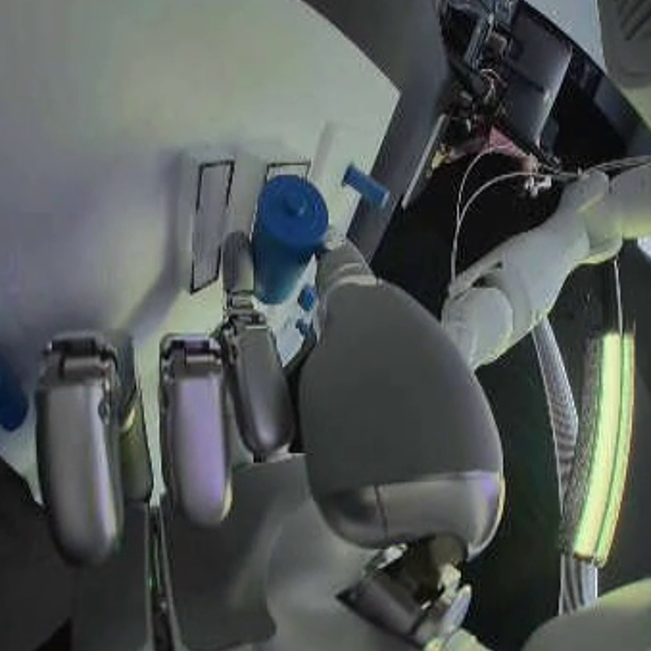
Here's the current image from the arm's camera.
Is the spot at <95, 196> at less than 3.8 cm from the camera?
Answer: No.
In the actual world, the spot at <166, 235> is how far from the spot at <321, 137>? (in centimetres) A rough figure will do. Reply in plain English.
Answer: approx 12 cm
When you look at this picture and think about how far things are from the camera, which would you say is nearer, the spot at <321, 137> or the spot at <187, 294>? Reply in plain English.
Answer: It looks like the spot at <187, 294> is nearer.
Depth reading at the spot at <166, 235>? (in centimetres) A rough figure will do. Reply in plain English.
Answer: Its depth is about 10 cm.
How far does the spot at <191, 290> lie from the point of view of this shot? (in centimetres) A rough figure will do. Reply in plain English.
Answer: Its depth is about 12 cm.
Can you estimate how far the spot at <187, 294> is from the spot at <506, 269>? (in centimetres) A rough figure will do. Reply in plain English.
Answer: Around 40 cm, point to point.
Under 8 cm from the camera, the spot at <208, 321>?
Answer: No.
